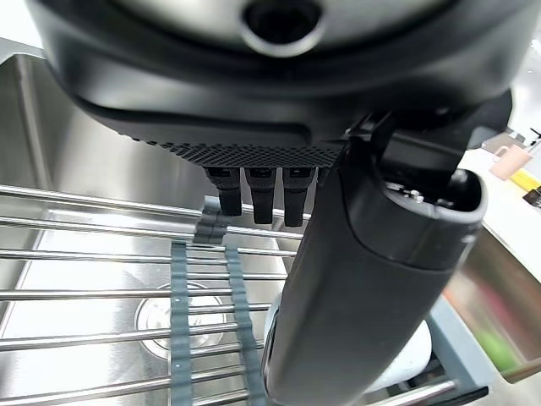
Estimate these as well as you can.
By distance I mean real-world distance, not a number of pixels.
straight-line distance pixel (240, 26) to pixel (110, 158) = 14.0 in
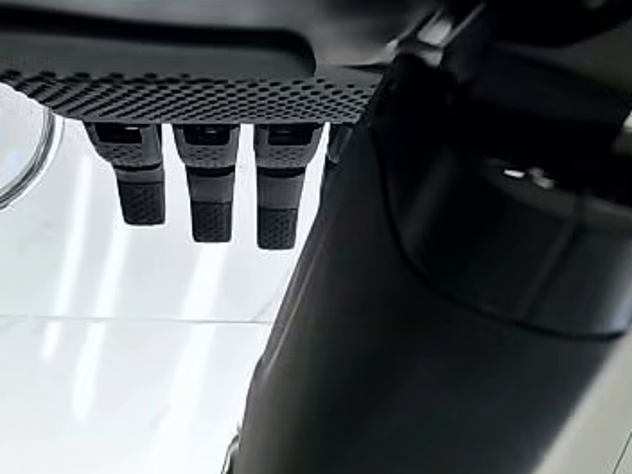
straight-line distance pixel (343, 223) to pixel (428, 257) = 0.4 in
